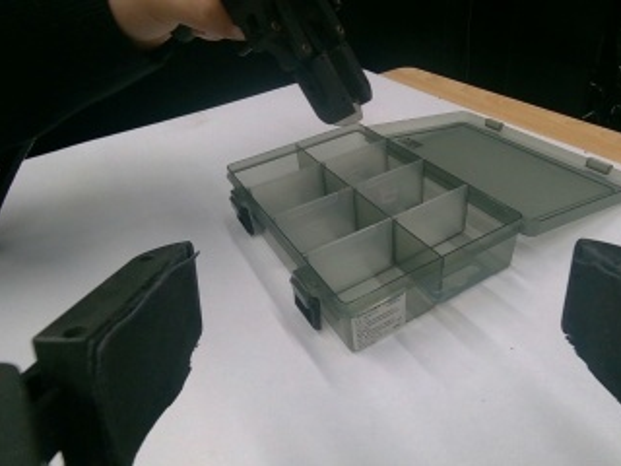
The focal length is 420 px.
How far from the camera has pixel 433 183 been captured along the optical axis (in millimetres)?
320

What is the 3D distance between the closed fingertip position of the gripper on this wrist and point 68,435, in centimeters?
7.5

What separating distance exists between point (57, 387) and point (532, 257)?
289mm

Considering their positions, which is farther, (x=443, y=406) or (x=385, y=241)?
(x=385, y=241)

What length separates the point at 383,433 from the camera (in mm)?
200

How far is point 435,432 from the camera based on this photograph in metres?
0.20

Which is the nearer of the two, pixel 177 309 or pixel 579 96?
pixel 177 309

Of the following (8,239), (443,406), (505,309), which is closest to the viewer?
(443,406)

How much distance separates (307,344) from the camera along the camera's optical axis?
0.819ft

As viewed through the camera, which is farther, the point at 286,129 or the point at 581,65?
the point at 581,65

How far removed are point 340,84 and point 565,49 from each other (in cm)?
158.7

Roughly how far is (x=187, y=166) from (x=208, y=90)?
1.122 ft

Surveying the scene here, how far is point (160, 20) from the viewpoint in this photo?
264 millimetres

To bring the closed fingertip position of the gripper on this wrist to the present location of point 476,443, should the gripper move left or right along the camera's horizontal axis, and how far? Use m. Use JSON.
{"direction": "right", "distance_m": 0.059}

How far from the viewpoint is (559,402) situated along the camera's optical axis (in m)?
0.20

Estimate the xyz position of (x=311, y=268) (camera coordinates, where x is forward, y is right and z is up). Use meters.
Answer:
(0.242, 0.001, -0.021)

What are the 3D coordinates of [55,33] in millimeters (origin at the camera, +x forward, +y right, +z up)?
(280, -161, 126)

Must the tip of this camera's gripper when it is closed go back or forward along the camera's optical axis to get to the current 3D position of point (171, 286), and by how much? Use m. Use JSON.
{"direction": "back", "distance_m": 0.032}

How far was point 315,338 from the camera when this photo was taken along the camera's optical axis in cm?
25.2

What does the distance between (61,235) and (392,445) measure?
0.33m

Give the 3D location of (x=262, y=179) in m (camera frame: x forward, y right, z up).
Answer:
(0.366, -0.040, 0.046)

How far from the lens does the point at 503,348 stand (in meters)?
0.23

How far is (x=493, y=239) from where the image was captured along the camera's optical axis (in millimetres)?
244

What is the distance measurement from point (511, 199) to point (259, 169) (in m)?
0.21

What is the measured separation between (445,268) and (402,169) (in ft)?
0.35

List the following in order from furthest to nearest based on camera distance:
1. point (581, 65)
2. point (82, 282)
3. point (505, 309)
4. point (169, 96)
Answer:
point (581, 65) → point (169, 96) → point (82, 282) → point (505, 309)

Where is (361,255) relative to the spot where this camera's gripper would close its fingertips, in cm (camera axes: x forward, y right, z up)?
(15.9, 1.5, -0.8)
